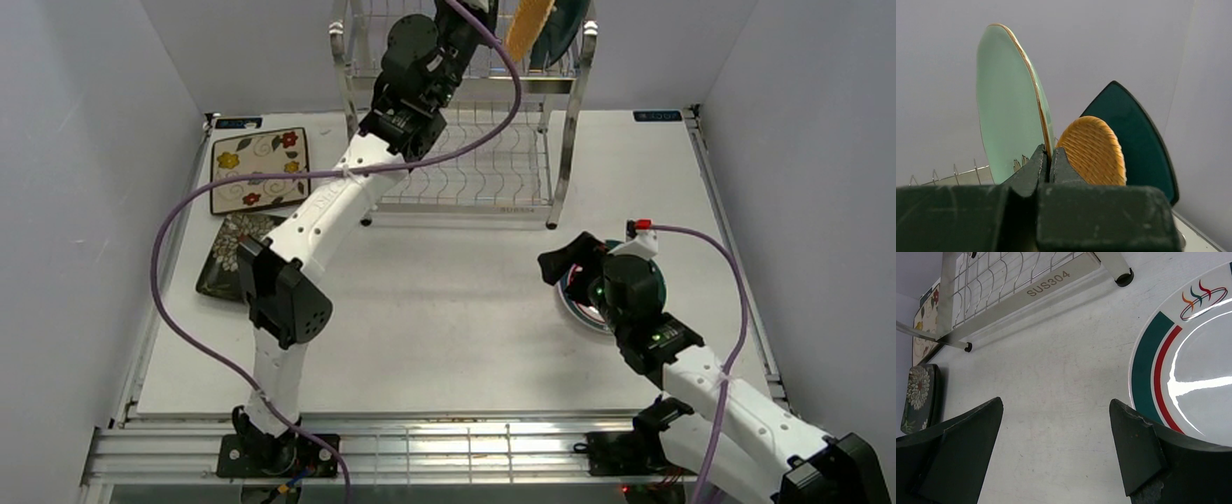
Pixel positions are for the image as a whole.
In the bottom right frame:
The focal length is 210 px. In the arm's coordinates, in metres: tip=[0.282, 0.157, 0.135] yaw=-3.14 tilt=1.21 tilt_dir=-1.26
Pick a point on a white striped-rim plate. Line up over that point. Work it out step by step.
White striped-rim plate: pixel (1190, 373)
Where the gripper would land: (1122, 412)
Error right in the picture: about 0.074 m
Error up in the picture: about 0.035 m
Picture right, in the arm's axes = (cos(yaw), sin(yaw)) = (cos(-3.14), sin(-3.14)) = (-1.000, -0.002)
Picture up, in the arm's axes = (-sin(yaw), cos(yaw)) = (0.002, -1.000)
Move = error right * picture right + error up * picture up = 0.074 * (-1.000, -0.002) + 0.035 * (0.002, -1.000) = (-0.074, -0.035) m
Target = tip + move = (0.282, 0.157) + (-0.074, -0.035) = (0.208, 0.122) m
Length of the move = sqrt((-0.074)^2 + (-0.035)^2) = 0.082 m
Lined up before moving (within 0.02 m)? 0.082 >= 0.02, so no
